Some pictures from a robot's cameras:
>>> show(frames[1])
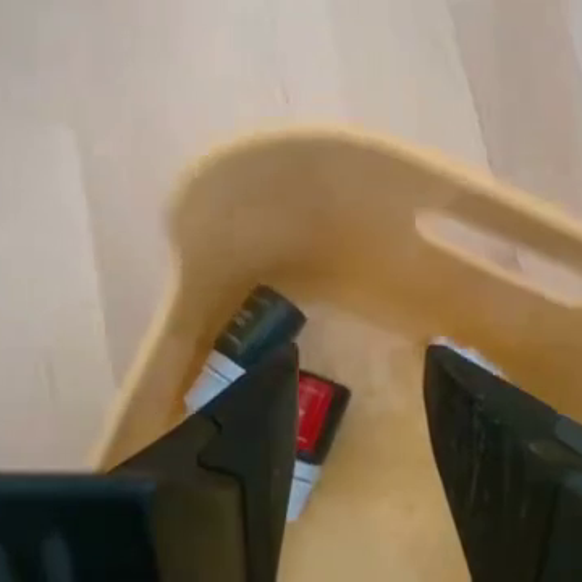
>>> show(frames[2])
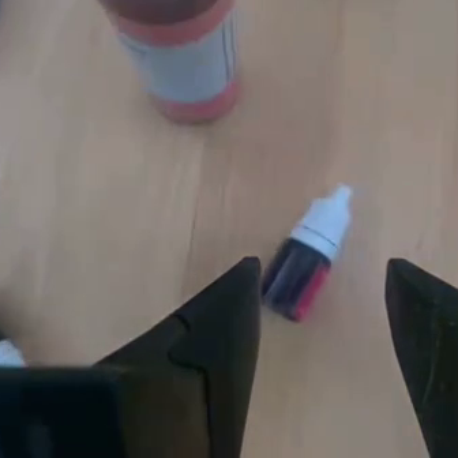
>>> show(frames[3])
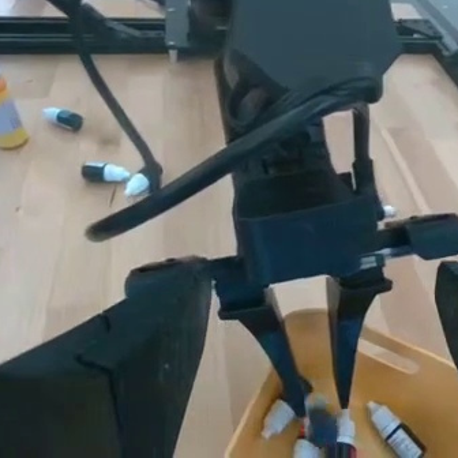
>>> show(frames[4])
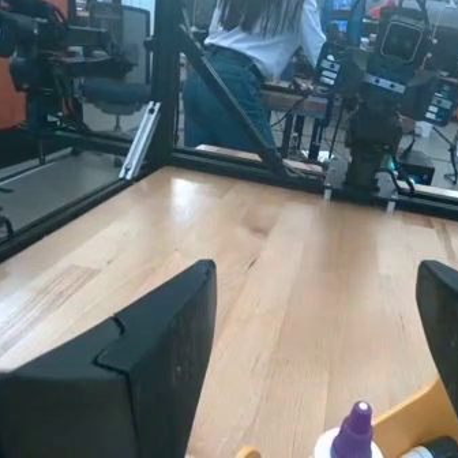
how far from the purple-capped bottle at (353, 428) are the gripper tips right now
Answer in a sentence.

From the end effector fingertips to the purple-capped bottle at (353, 428) it is 0.074 metres.

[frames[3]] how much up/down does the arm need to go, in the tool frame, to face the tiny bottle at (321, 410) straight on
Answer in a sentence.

The TCP, moving up or down in the tool frame to center on the tiny bottle at (321, 410), needs to go 0.188 metres down.

